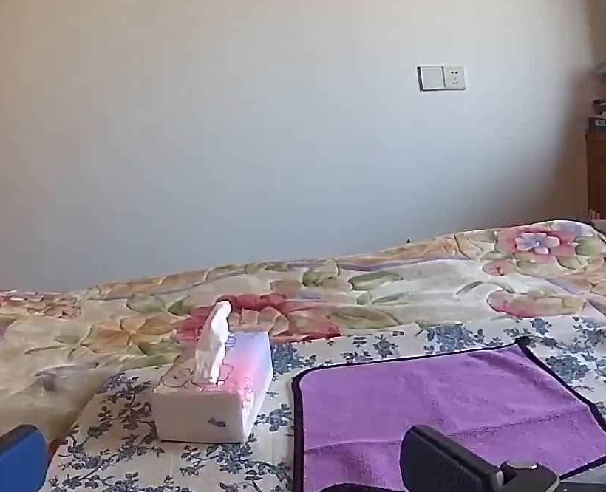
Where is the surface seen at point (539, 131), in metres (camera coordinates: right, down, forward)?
(0.860, -0.422, 1.833)

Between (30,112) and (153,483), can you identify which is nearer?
(153,483)

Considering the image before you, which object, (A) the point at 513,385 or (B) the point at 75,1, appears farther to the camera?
(B) the point at 75,1

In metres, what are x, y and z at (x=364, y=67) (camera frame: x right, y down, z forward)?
(0.213, -0.588, 1.748)

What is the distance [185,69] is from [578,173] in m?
1.440

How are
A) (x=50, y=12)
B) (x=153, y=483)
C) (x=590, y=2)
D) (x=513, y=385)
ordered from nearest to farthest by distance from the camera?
(x=153, y=483), (x=513, y=385), (x=50, y=12), (x=590, y=2)

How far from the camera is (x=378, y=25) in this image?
5.653 feet

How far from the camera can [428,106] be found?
5.868 ft

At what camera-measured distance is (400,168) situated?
1.824 meters

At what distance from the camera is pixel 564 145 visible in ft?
6.060

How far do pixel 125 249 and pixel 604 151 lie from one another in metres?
1.721

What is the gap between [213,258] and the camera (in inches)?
72.13

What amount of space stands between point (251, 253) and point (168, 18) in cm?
83.6

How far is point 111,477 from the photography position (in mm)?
422

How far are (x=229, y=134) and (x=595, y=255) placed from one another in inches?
46.26

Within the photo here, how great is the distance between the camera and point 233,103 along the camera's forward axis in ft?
5.696

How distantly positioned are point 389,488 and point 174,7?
1681 millimetres

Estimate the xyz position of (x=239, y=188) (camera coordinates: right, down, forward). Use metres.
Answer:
(-0.206, -0.191, 1.793)

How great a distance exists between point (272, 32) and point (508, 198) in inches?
38.72

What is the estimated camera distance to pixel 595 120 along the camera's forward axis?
177.4 cm

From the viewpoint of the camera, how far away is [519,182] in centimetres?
186.5

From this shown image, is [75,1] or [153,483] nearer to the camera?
[153,483]

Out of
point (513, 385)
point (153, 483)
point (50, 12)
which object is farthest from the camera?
point (50, 12)
